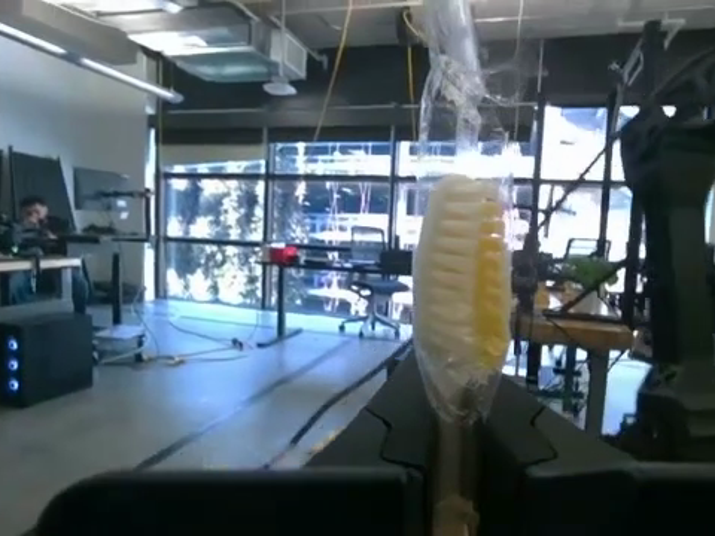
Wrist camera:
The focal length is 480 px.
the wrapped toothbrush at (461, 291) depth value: 0.07 m
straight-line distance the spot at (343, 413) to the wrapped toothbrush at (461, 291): 2.95 m
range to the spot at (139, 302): 5.09 m
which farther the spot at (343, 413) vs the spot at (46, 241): the spot at (46, 241)
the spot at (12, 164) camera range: 3.38 m
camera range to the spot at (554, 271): 2.04 m
